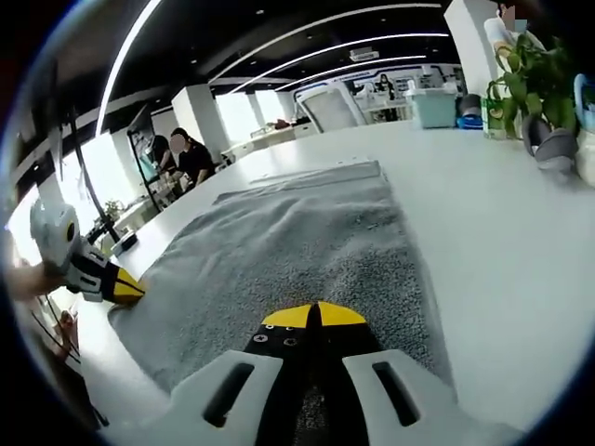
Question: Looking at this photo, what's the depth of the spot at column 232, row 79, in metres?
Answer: 4.004

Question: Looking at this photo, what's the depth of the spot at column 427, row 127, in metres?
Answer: 0.514

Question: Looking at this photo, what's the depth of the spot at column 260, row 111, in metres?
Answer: 5.488

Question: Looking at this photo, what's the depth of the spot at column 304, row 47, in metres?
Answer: 3.461

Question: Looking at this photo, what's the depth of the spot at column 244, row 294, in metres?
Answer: 0.147

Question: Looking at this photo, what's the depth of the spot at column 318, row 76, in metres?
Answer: 5.537

